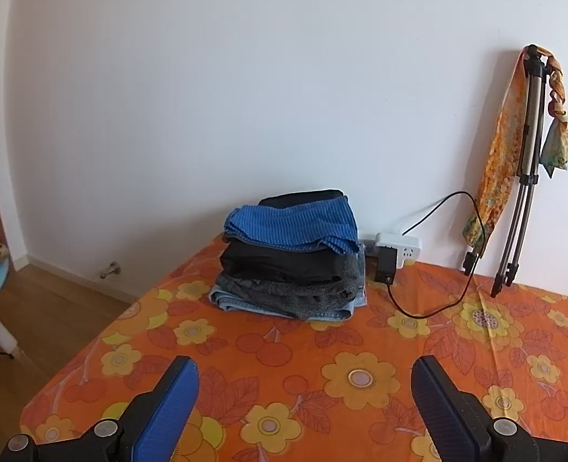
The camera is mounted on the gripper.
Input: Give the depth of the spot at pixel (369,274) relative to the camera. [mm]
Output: It's roughly 646 mm from the lens.
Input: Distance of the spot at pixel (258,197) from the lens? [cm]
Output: 79.4 cm.
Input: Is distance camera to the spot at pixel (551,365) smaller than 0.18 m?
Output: no
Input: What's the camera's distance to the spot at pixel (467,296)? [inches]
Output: I'd estimate 22.9 in.
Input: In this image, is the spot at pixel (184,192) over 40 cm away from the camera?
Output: yes
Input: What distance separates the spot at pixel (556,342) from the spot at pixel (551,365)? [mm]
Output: Roughly 81 mm in a straight line.
